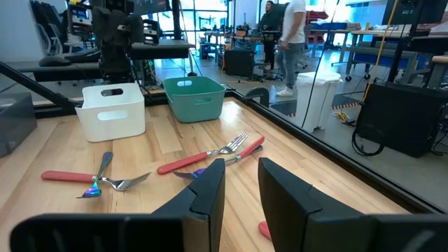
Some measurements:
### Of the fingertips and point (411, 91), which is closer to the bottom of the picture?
the fingertips

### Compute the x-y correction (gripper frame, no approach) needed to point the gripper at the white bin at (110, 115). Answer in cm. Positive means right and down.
[-24.6, 8.7]

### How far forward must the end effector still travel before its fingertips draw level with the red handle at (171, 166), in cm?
25.2

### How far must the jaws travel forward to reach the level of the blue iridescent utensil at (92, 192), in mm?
172

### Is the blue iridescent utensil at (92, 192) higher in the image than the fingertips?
no

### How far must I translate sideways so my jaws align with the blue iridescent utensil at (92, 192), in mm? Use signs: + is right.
-196

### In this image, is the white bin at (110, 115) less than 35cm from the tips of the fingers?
no

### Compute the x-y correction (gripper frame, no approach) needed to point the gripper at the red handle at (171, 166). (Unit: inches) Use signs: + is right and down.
[-3.9, 5.9]

